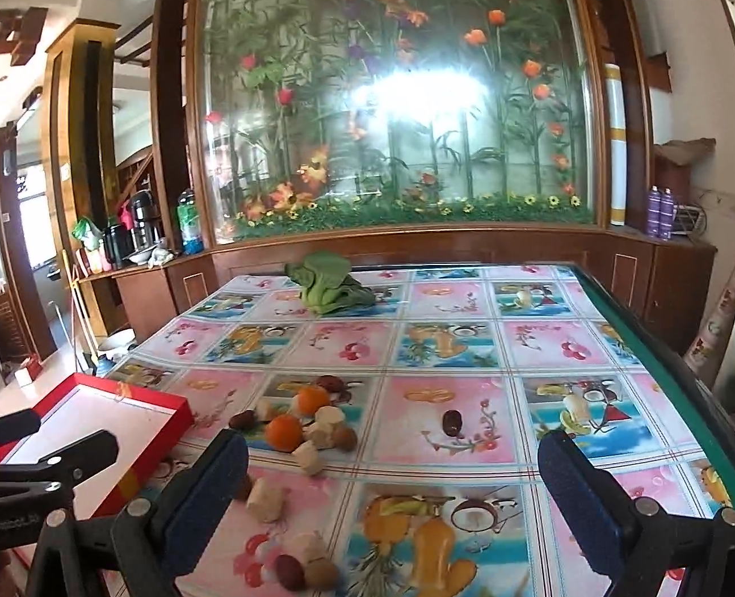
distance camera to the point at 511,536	7.1 inches
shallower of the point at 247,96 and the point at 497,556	The point at 497,556
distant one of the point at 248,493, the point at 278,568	The point at 248,493
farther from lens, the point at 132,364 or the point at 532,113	The point at 532,113
